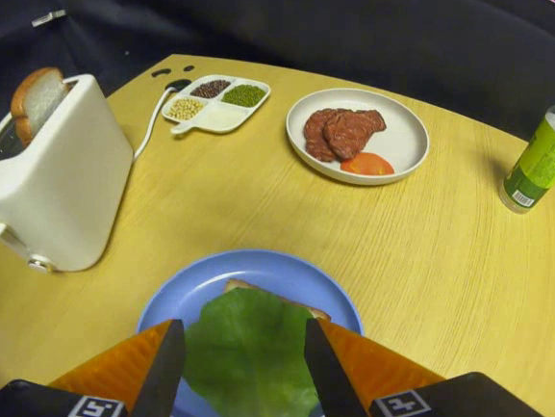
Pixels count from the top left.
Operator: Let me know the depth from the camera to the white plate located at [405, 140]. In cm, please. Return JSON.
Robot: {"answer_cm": 43.1}
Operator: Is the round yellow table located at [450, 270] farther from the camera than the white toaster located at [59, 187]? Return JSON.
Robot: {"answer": true}
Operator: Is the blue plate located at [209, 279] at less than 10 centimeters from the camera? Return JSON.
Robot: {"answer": false}
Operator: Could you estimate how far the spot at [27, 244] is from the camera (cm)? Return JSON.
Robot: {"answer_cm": 24.6}
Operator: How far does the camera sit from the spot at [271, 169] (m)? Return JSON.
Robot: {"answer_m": 0.413}
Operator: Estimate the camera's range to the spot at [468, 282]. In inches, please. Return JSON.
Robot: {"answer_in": 11.8}
